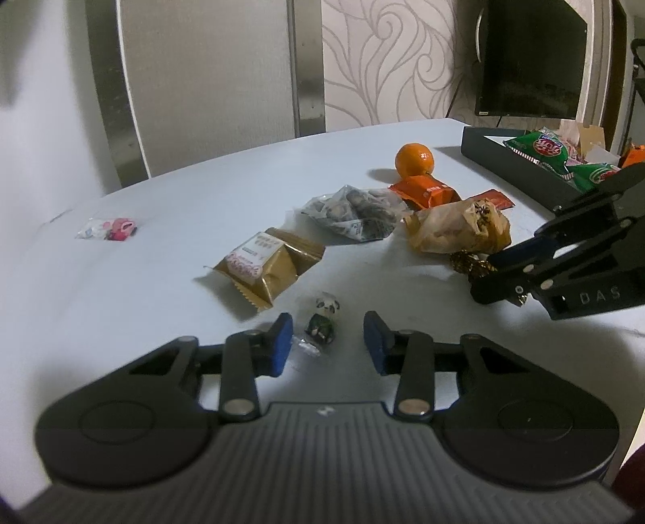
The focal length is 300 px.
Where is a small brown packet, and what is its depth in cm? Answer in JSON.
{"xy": [263, 266], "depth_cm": 17.8}
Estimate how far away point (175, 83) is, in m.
0.380
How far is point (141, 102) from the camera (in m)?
0.368
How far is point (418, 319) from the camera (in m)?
0.176
